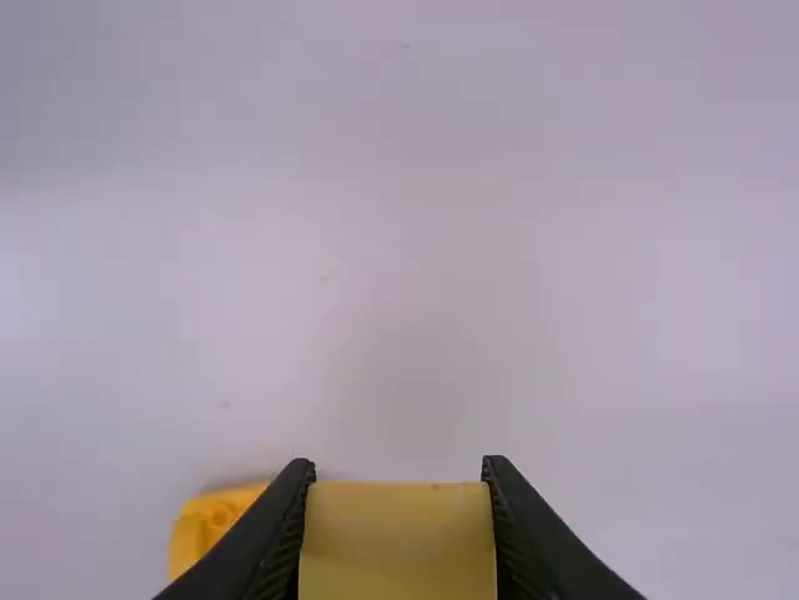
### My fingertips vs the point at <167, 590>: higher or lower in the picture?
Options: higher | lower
higher

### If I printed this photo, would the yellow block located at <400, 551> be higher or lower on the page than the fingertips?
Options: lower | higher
lower

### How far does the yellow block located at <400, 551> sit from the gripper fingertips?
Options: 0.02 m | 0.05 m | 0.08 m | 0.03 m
0.02 m

